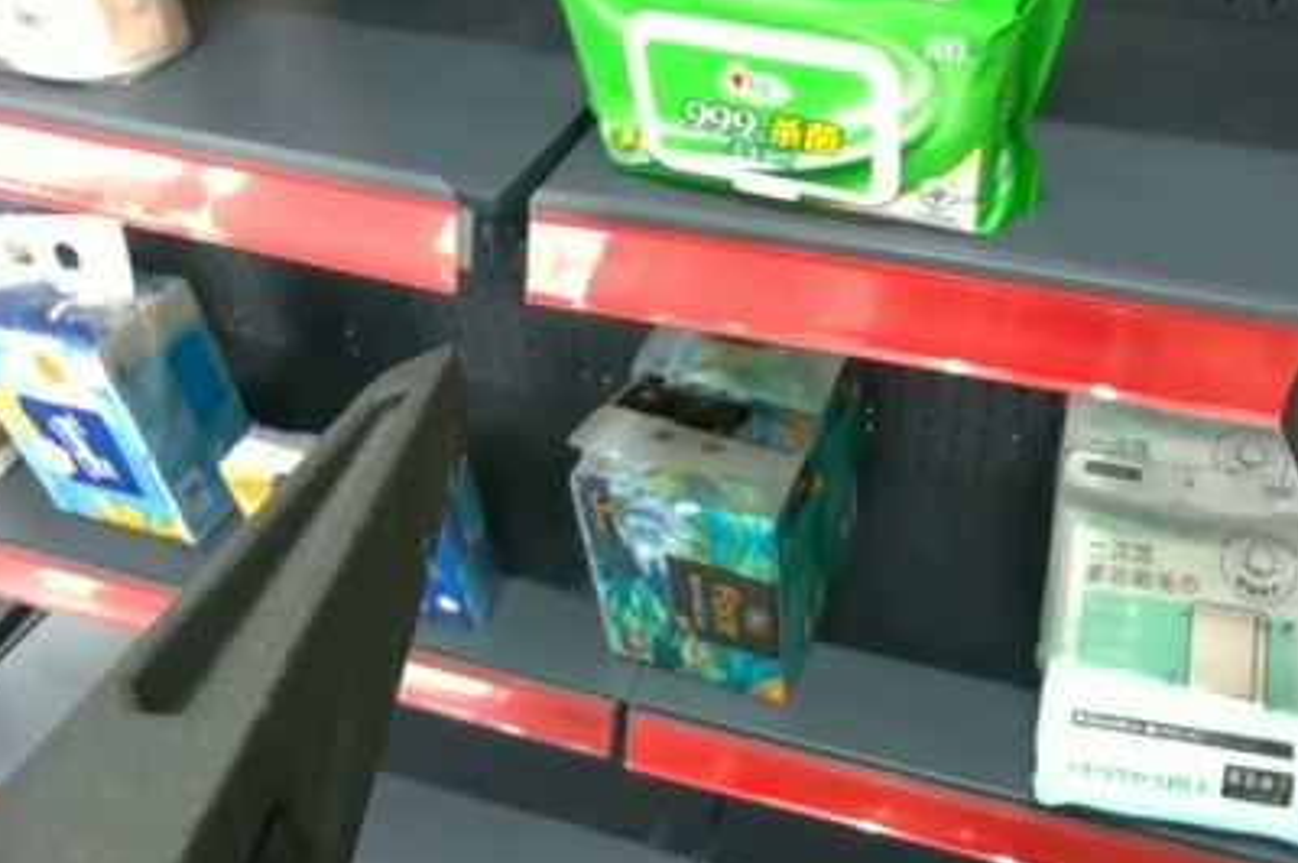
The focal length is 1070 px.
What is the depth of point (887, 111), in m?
0.395
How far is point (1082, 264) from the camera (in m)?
0.415
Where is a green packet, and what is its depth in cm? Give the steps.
Pixel: (816, 60)
Edge pixels: (579, 47), (1041, 89)
Size in the image = √((1041 − 579)² + (89 − 47)²) = 464 px
True size ≈ 18.2 cm
Depth = focal length × true size ÷ size in the image = 1070 × 18.2 ÷ 464 = 42.0 cm
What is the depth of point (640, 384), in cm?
65.9
